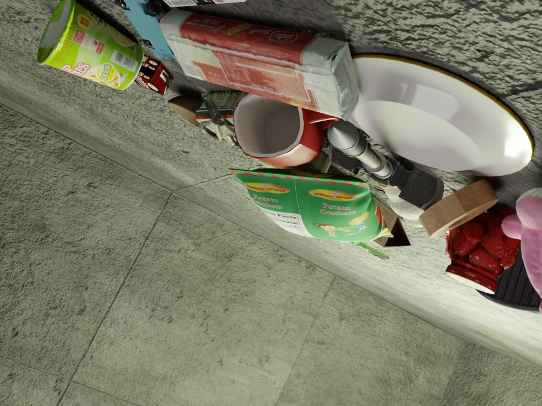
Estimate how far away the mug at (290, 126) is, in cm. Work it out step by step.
Edge pixels: (233, 118), (324, 143)
Real size ≈ 11.2 cm
Apparent size = sqrt((324 - 233)^2 + (143 - 118)^2) = 94 px
Focal length ≈ 520 px
Depth = focal length * real size / apparent size = 520 * 11.2 / 94 = 62.0 cm
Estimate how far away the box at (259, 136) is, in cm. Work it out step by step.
Edge pixels: (196, 119), (327, 157)
Real size ≈ 21.4 cm
Apparent size = sqrt((327 - 196)^2 + (157 - 119)^2) = 136 px
Depth = focal length * real size / apparent size = 520 * 21.4 / 136 = 81.8 cm
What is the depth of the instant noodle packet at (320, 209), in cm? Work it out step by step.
Edge pixels: (230, 170), (389, 233)
Real size ≈ 26.1 cm
Apparent size = sqrt((389 - 230)^2 + (233 - 170)^2) = 171 px
Depth = focal length * real size / apparent size = 520 * 26.1 / 171 = 79.4 cm
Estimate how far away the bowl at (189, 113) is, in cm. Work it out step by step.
Edge pixels: (168, 101), (233, 140)
Real size ≈ 12.6 cm
Apparent size = sqrt((233 - 168)^2 + (140 - 101)^2) = 76 px
Depth = focal length * real size / apparent size = 520 * 12.6 / 76 = 86.2 cm
